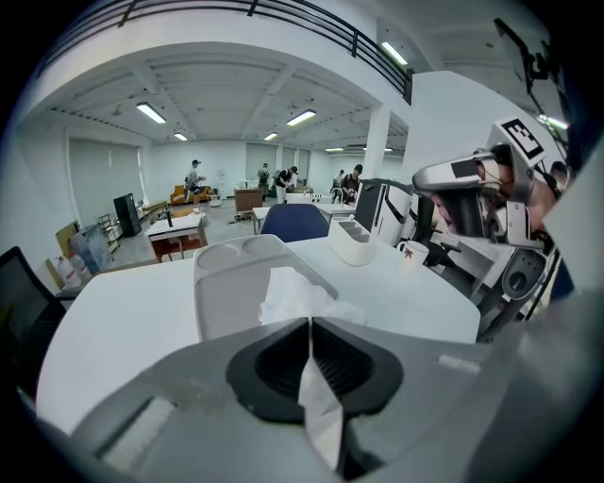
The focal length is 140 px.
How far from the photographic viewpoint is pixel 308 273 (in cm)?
25.8

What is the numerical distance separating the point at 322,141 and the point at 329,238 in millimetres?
5590

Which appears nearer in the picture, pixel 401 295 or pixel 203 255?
pixel 203 255

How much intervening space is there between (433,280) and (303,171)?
5.602 m

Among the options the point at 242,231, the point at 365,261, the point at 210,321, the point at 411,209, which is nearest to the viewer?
the point at 210,321

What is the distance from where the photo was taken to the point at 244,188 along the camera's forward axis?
380.1 centimetres

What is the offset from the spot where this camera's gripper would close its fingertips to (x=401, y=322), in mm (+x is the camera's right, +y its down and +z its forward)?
(201, 115, 146)

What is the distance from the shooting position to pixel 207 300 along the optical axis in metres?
0.177

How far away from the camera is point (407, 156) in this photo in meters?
2.144

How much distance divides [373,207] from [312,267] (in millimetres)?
1736

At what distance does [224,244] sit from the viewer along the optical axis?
0.980ft

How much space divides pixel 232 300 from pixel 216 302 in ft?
0.078

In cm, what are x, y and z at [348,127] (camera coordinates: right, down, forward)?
(119.0, -333.3, 323.9)

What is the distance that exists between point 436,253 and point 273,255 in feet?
6.257

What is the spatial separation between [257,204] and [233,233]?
145.7 cm

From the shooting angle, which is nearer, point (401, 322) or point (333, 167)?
point (401, 322)

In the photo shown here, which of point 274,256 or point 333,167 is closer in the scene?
point 274,256

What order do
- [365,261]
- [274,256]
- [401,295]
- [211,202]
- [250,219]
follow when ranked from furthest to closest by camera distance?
[211,202], [250,219], [365,261], [401,295], [274,256]

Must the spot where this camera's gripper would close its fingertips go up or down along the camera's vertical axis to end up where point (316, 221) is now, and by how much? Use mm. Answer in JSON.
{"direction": "up", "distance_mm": 195}

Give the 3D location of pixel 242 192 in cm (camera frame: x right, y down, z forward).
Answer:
(-176.7, -146.0, 358.1)

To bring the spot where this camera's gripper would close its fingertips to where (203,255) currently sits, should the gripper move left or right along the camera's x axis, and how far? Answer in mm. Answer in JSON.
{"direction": "left", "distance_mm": 226}

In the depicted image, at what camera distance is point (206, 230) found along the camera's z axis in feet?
9.187

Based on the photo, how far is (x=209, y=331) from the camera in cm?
13.9

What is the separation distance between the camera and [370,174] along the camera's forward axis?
208.0 centimetres

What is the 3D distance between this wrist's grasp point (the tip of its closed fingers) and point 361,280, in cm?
30.6

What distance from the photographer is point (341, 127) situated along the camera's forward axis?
3.321 meters

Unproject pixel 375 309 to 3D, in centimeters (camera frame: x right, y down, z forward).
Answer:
(15.5, 14.5, 28.7)
